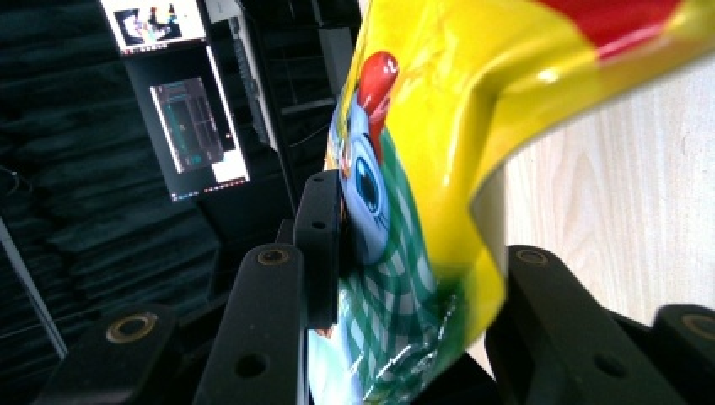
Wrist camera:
Prompt: From the viewpoint of this shot, is the point at (704, 299) under 0.16 m away?
Response: No

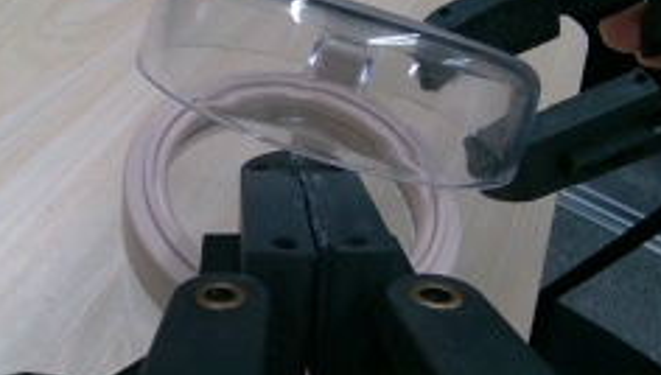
Prompt: From the viewpoint of this shot, is the point at (513, 124) under 0.3 m away?
Response: Yes

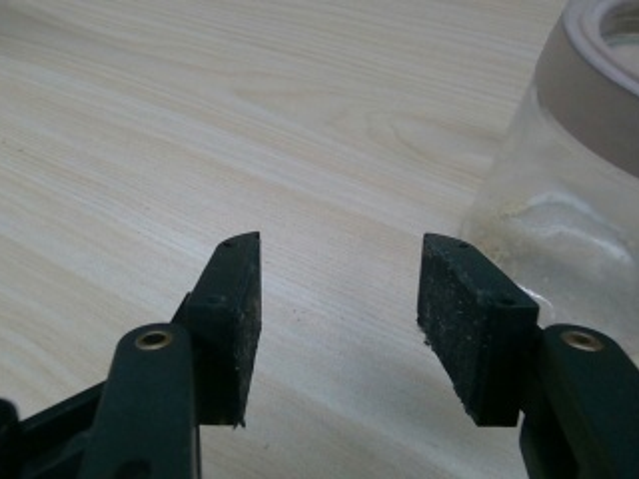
Prompt: From the viewpoint of this shot, is the point at (604, 412) under 0.11 m away?
Response: Yes

